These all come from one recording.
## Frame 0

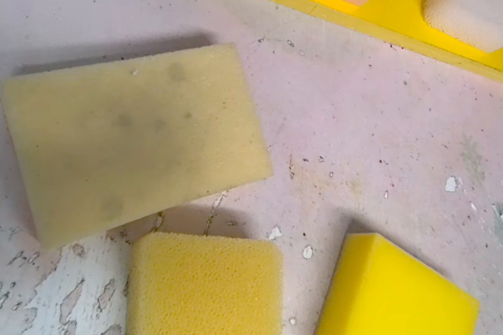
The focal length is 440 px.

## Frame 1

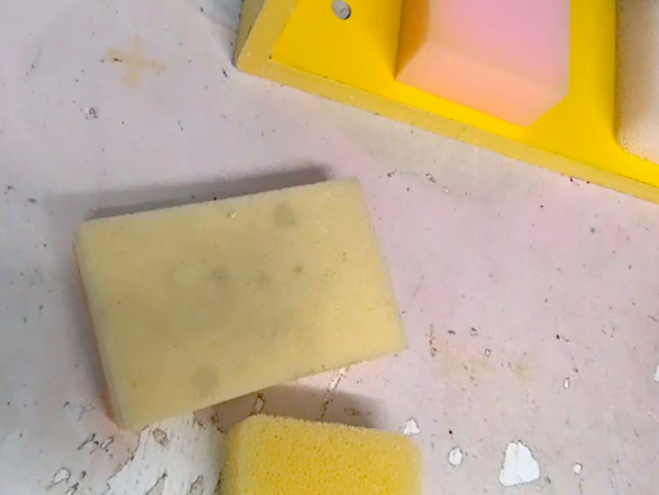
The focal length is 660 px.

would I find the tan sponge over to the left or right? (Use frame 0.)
left

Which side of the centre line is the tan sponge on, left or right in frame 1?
left

